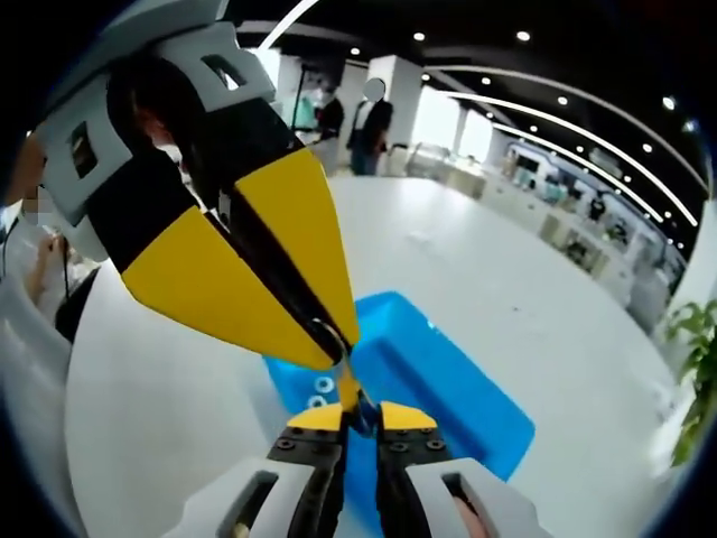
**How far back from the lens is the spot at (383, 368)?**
0.21 metres

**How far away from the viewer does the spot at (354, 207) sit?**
0.52 metres

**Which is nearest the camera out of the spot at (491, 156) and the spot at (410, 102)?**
the spot at (410, 102)

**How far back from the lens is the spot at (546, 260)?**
0.52 metres

